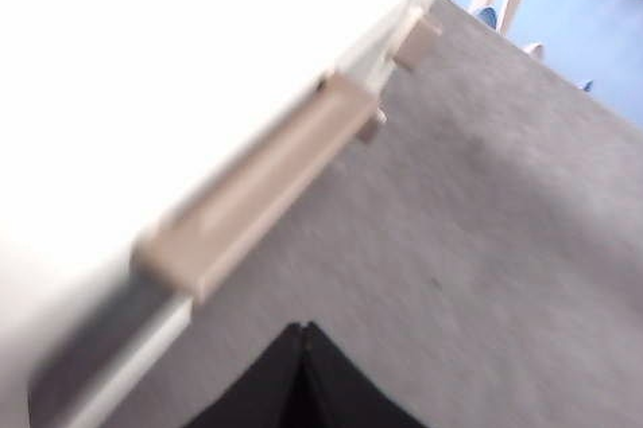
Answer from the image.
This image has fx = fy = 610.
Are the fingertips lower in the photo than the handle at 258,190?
yes

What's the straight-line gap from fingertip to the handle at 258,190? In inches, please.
4

